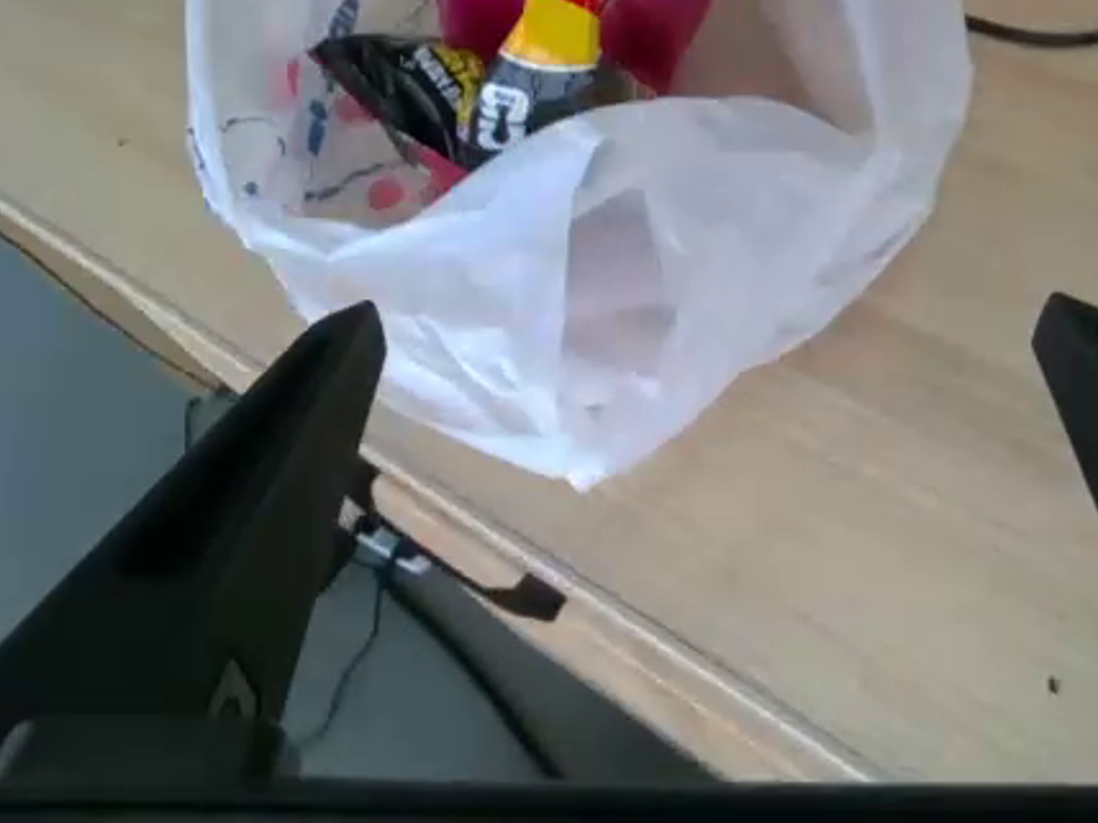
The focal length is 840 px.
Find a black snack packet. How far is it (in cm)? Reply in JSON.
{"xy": [409, 78], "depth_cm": 28.3}
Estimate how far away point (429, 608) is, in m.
1.184
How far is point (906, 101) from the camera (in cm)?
27.0
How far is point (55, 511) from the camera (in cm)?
133.0
